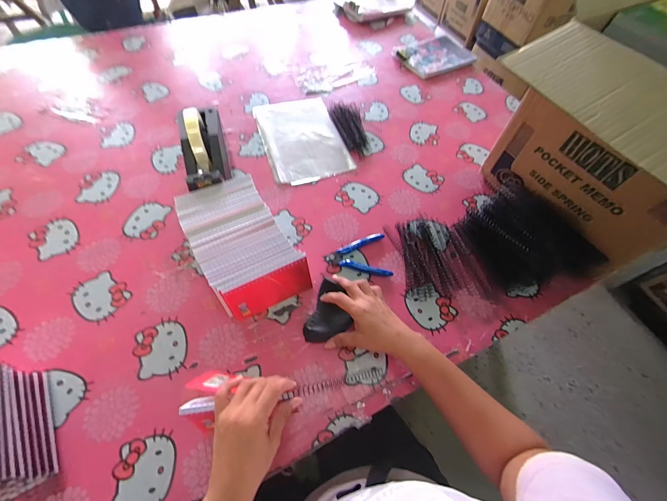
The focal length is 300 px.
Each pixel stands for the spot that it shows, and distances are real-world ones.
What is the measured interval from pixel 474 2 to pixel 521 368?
1955 millimetres

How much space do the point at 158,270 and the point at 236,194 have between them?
187mm

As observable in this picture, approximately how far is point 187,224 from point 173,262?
0.095m

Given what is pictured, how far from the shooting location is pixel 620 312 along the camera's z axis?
1390 mm

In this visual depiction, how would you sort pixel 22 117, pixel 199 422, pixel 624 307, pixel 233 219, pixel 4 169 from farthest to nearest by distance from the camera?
pixel 624 307 > pixel 22 117 > pixel 4 169 > pixel 233 219 > pixel 199 422

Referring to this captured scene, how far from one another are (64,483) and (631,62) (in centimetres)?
87.2

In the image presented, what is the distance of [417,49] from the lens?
35.70 inches

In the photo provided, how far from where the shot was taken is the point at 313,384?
0.437 m

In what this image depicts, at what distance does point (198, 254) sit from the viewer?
444 millimetres

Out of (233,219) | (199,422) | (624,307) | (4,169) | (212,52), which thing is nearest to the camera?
(199,422)

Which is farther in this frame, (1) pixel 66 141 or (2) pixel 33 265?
(1) pixel 66 141

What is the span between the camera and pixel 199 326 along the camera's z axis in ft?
1.539

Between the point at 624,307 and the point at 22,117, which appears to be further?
the point at 624,307

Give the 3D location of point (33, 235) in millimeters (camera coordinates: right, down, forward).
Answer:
(-531, -26, 530)

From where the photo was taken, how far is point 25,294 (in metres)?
0.478

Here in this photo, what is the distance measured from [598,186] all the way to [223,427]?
0.624 metres

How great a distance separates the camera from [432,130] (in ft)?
2.421

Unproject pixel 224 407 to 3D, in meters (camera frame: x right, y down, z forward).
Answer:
(-0.124, 0.179, 0.341)

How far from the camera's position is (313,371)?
0.446 m

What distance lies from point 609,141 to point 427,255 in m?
0.282

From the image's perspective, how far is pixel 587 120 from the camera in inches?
13.58

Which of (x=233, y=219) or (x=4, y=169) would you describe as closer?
(x=233, y=219)

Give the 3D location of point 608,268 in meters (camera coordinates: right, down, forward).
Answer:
(0.471, 0.032, 0.512)
